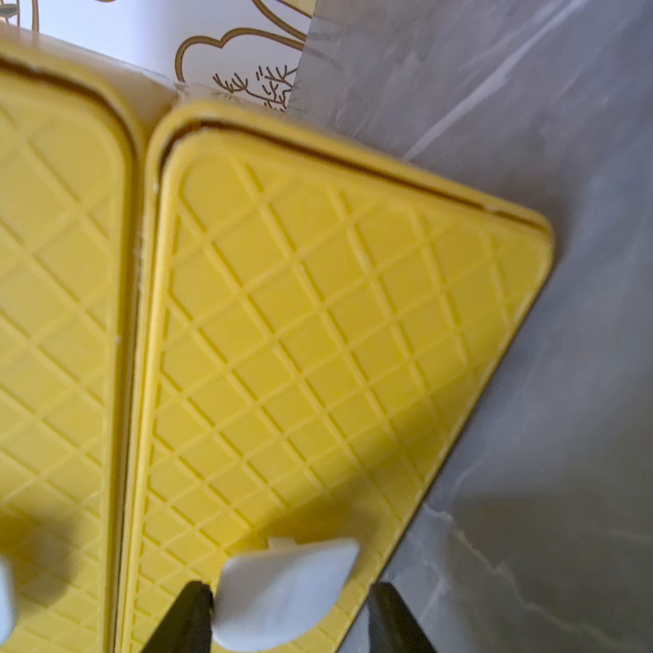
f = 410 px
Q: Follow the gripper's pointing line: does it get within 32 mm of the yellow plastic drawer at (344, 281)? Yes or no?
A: no
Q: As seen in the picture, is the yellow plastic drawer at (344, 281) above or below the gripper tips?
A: above
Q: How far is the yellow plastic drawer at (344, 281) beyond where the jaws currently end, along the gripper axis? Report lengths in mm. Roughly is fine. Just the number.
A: 8
